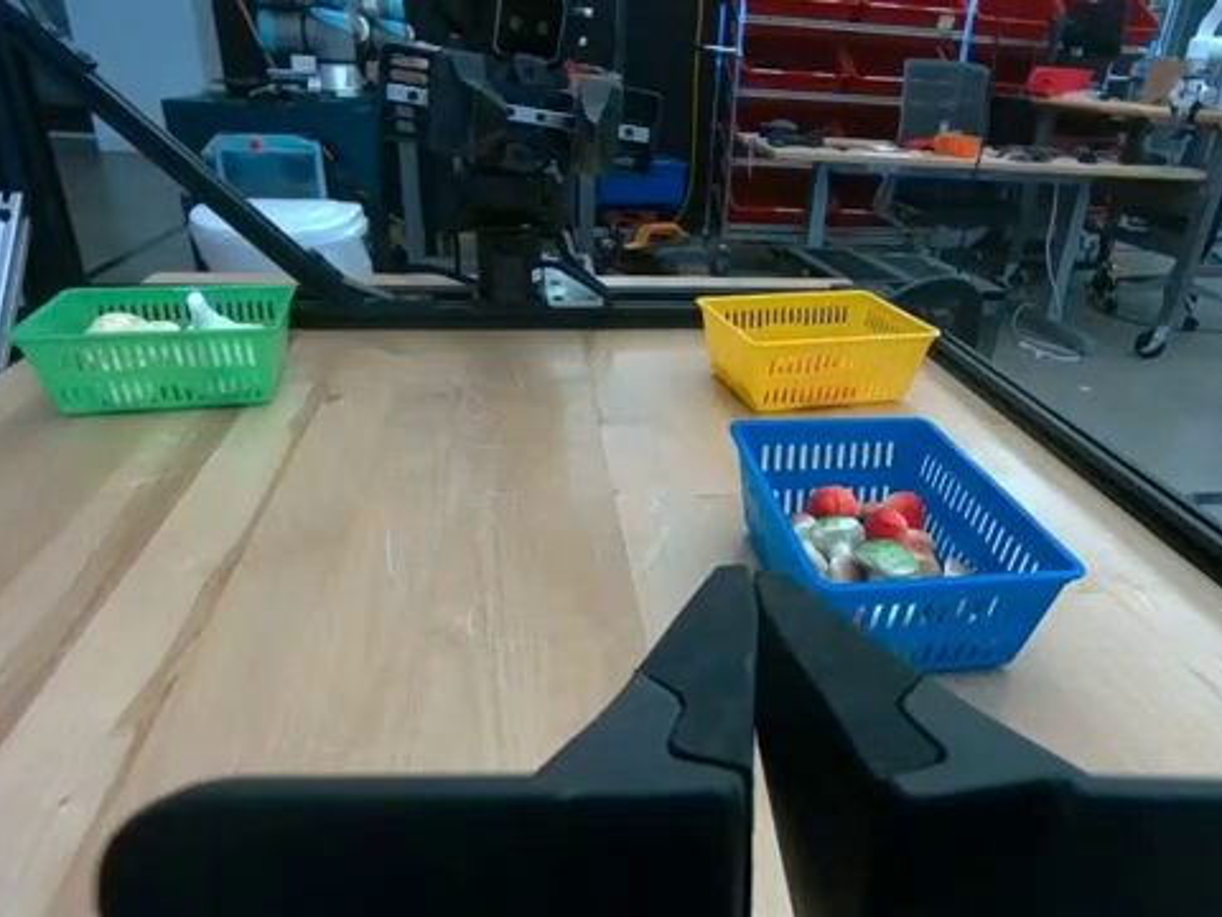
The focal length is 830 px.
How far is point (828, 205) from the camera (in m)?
3.78
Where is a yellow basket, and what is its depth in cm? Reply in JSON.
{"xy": [826, 347], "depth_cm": 57.0}
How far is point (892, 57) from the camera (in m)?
4.13
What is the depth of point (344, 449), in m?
0.51
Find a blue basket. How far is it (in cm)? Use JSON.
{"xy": [955, 622], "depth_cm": 32.5}
